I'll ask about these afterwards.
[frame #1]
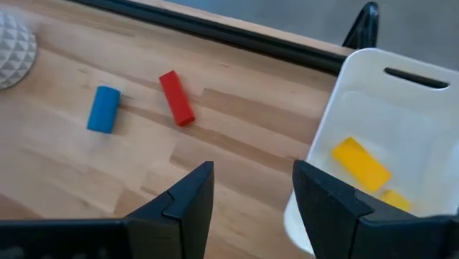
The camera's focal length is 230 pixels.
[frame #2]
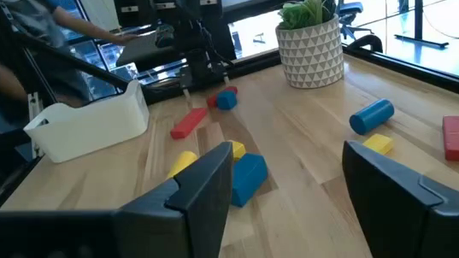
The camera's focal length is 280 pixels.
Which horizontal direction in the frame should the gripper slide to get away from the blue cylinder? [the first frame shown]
Right
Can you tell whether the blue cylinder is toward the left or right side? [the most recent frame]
Right
